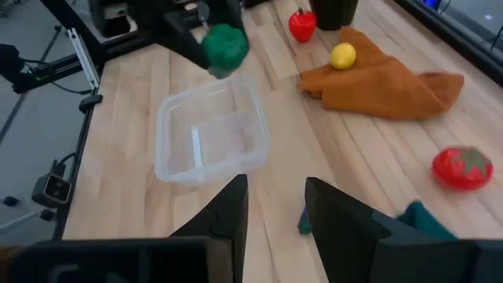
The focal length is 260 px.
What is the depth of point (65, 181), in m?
0.458
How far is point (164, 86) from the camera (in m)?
0.584
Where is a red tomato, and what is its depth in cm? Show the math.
Pixel: (461, 166)
Edge pixels: (462, 147), (462, 189)
Apparent size = 189 - 147 = 42 px
Actual size ≈ 4.9 cm
Distance = focal length × actual size / apparent size = 260 × 4.9 / 42 = 30.3 cm
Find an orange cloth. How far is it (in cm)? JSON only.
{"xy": [376, 89], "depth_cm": 38.7}
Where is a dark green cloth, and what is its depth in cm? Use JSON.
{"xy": [418, 218], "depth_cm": 26.0}
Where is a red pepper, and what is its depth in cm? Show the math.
Pixel: (302, 19)
Edge pixels: (289, 18), (314, 31)
Apparent size = √((314 - 289)² + (31 - 18)²) = 28 px
Actual size ≈ 5.6 cm
Distance = focal length × actual size / apparent size = 260 × 5.6 / 28 = 52.0 cm
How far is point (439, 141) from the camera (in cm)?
35.3
